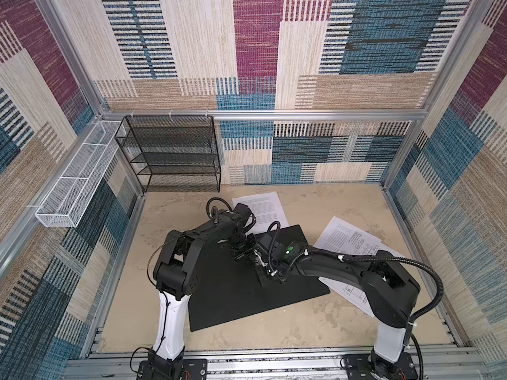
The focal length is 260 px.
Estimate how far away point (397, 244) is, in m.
1.029
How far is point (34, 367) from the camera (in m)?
0.662
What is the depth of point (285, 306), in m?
0.878
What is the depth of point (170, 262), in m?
0.576
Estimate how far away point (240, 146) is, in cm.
110.8
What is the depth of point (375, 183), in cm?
126.4
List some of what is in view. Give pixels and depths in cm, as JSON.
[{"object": "aluminium front rail", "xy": [441, 370], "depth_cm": 75.2}, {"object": "black wire mesh shelf", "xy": [166, 153], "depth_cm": 112.6}, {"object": "white wire mesh basket", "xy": [67, 203], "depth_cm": 72.0}]
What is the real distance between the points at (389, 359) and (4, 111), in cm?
108.1
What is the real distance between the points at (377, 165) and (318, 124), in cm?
37.7
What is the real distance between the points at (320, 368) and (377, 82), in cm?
95.9
